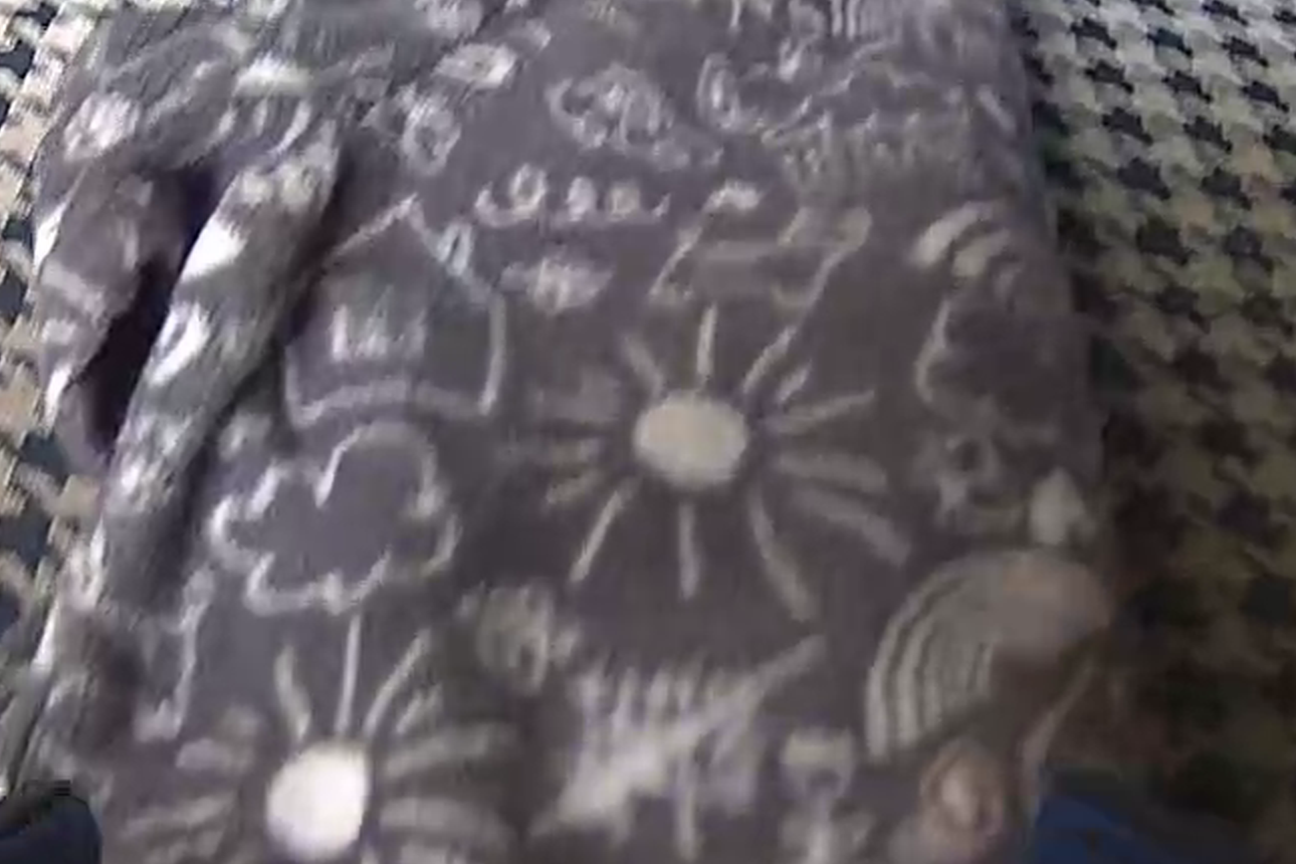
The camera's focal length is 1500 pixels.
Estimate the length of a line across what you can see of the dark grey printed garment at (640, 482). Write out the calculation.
Real size: about 15.7 cm
Edge pixels: (99, 480), (1098, 484)
Apparent size = sqrt((1098 - 99)^2 + (484 - 480)^2) = 999 px
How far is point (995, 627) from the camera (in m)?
0.21
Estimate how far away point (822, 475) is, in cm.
22.4
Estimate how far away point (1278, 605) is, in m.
0.27
